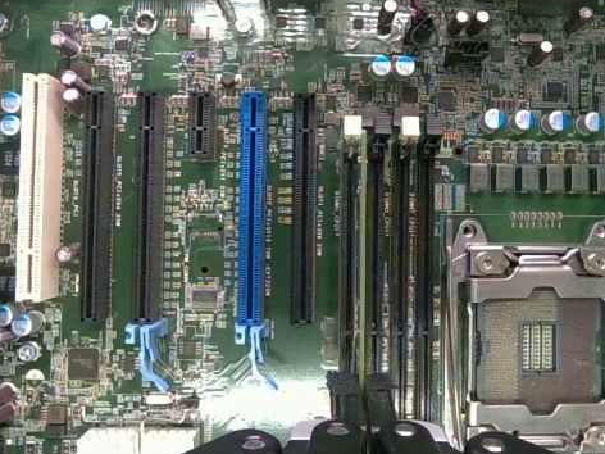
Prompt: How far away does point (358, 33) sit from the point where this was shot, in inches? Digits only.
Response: 8.1

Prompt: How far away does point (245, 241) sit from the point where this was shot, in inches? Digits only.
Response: 7.9

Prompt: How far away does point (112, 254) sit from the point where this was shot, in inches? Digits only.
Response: 8.2

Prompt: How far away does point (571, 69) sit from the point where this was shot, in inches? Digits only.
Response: 8.0

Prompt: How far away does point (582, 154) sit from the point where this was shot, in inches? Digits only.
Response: 8.0

